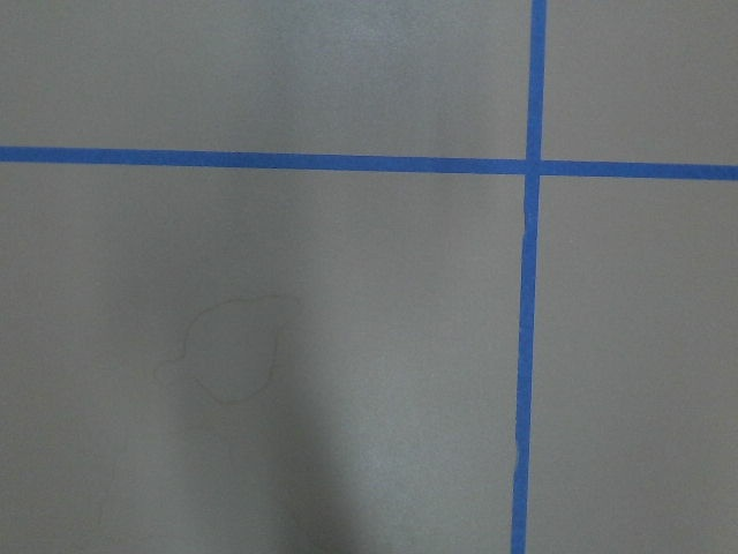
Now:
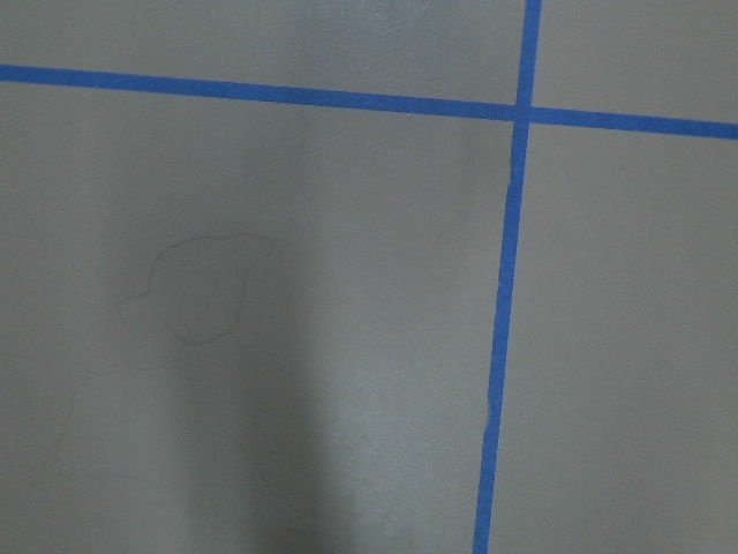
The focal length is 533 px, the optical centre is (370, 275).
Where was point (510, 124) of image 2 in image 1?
[520, 177]
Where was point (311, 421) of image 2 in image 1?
[346, 472]
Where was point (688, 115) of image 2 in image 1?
[689, 160]
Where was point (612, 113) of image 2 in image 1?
[617, 162]
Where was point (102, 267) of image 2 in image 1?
[137, 334]
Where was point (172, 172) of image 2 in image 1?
[202, 240]
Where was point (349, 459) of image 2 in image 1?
[385, 507]
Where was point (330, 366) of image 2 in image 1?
[362, 417]
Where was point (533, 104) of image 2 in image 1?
[542, 158]
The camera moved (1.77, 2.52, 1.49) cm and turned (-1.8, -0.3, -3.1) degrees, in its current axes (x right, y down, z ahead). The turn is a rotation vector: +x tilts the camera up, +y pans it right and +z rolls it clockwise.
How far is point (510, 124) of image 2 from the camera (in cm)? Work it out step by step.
Same point in image 1: (520, 177)
Lens distortion: small
Corrected for the turn = (520, 177) rotated by (1.8, 0.3, 3.1) degrees = (530, 168)
Shift in y = 168 - 124 = 44 px
Pixels from centre = 168 - 275 = -107 px
Depth = (focal length · move down - pixels from centre · move ahead) / shift = (533 · 2.52 - (-107) · 1.49) / 44 = (1343.16 - (-159.43)) / 44 = 1502.59 / 44 = 34.1 cm
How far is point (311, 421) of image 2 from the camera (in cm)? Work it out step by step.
Same point in image 1: (346, 472)
Lens distortion: small
Corrected for the turn = (346, 472) rotated by (1.8, 0.3, 3.1) degrees = (339, 452)
Shift in y = 452 - 421 = 31 px
Pixels from centre = 452 - 275 = 177 px
Depth = (focal length · move down - pixels from centre · move ahead) / shift = (533 · 2.52 - 177 · 1.49) / 31 = (1343.16 - 263.73) / 31 = 1079.43 / 31 = 34.8 cm
